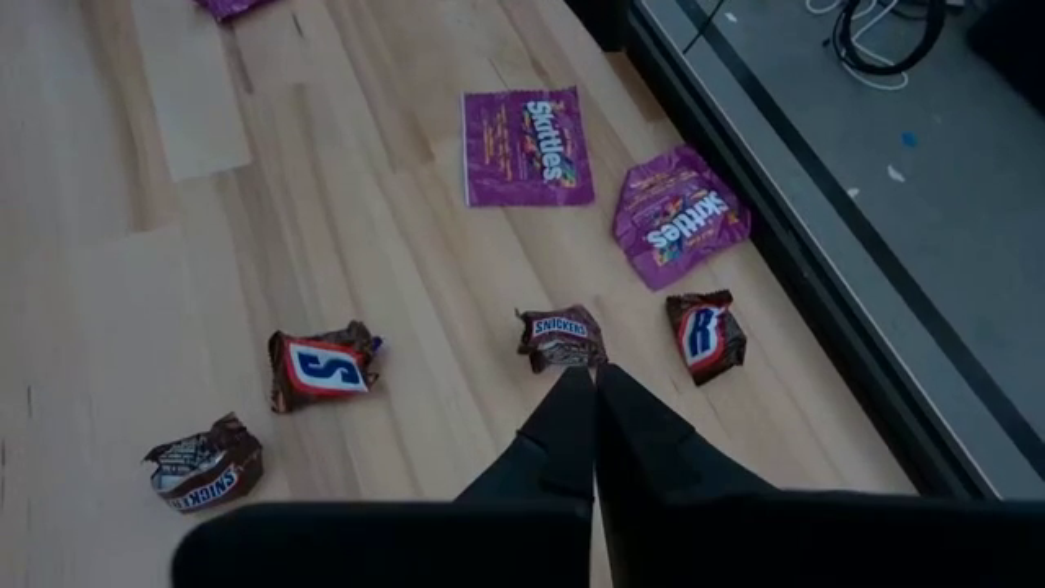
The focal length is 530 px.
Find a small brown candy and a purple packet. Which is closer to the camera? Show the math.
Small brown candy: pixel (320, 365), depth: about 23.3 cm
Purple packet: pixel (680, 219), depth: about 30.0 cm
Depths: 23.3 < 30.0
Answer: small brown candy
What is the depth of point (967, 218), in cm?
151.5
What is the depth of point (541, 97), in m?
0.34
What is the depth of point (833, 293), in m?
0.29
